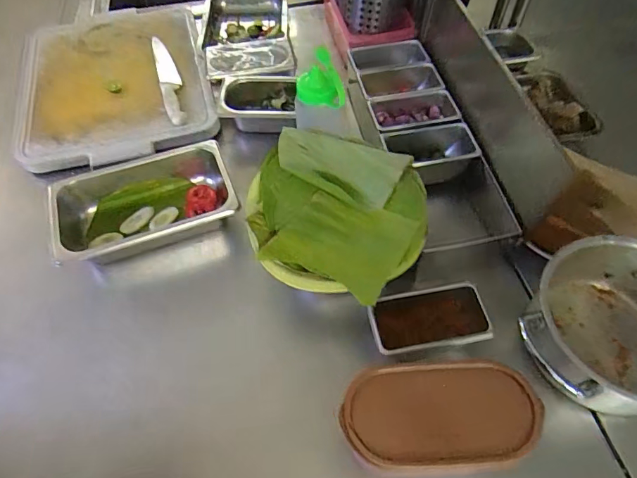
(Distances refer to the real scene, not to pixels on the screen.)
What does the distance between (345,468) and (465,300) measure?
0.249 m

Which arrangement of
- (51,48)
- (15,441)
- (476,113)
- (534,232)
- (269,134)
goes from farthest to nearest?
(51,48), (269,134), (476,113), (534,232), (15,441)

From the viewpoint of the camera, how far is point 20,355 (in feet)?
1.919

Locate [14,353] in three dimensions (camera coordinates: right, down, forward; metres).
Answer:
(-0.405, 0.153, 0.586)

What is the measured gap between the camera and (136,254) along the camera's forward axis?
67.3 centimetres

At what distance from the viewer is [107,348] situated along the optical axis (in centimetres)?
59.8

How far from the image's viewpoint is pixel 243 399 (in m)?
0.573

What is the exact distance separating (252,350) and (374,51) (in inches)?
22.41

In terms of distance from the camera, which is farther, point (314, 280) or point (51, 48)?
point (51, 48)

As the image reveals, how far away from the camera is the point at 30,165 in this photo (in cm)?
74.3

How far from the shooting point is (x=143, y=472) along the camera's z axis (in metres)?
0.523

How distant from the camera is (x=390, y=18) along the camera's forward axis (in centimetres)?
80.9

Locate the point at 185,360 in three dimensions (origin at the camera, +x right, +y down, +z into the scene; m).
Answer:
(-0.181, 0.164, 0.597)

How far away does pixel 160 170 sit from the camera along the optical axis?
71.2cm

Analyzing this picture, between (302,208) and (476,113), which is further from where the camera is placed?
(476,113)

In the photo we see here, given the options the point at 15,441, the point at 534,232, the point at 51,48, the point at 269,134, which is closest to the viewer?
the point at 15,441

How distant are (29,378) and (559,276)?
2.284 ft

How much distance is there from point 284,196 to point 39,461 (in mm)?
434

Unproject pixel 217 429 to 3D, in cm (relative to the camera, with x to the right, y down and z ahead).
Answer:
(-12.7, 23.8, 55.2)

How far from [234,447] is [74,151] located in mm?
549

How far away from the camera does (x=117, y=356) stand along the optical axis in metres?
0.591

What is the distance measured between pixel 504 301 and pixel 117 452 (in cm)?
53.4

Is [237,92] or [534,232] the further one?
[237,92]
